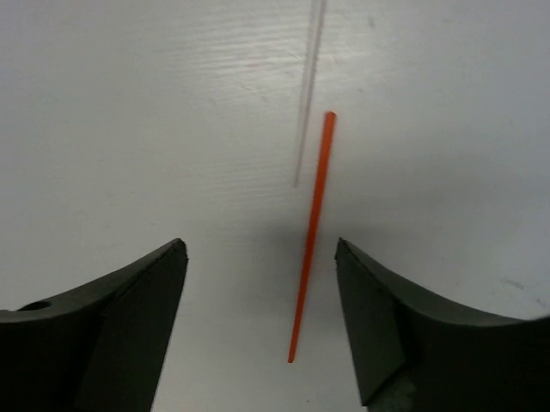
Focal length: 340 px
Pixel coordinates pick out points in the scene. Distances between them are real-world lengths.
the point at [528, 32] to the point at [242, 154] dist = 17.9 centimeters
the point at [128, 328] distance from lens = 9.3 centimeters
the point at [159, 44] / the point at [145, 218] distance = 12.1 centimeters
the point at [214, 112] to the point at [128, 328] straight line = 16.4 centimeters
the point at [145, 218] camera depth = 25.1 centimeters
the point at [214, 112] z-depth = 22.4 centimeters
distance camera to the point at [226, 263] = 25.1 centimeters
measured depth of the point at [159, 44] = 21.7 centimeters
